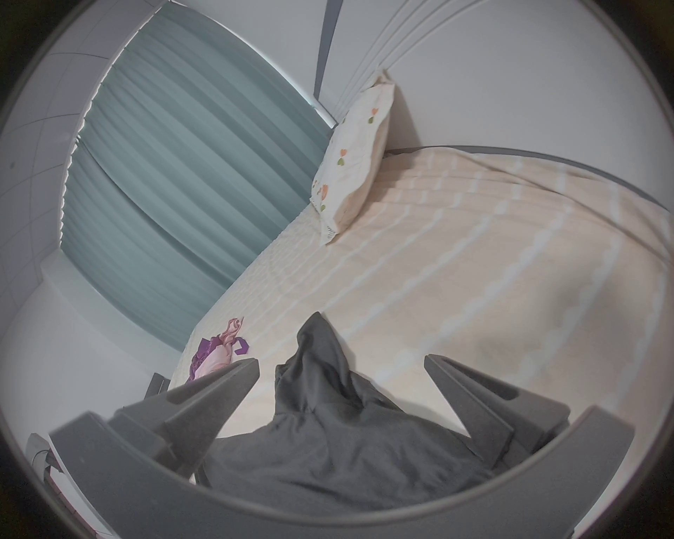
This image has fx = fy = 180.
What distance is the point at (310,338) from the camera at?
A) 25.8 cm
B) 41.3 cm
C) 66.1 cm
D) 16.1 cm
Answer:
A)
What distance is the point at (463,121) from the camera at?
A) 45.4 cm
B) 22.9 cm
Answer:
B)
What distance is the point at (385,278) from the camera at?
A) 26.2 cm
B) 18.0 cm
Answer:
A)
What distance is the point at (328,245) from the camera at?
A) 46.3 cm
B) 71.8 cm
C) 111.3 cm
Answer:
A)
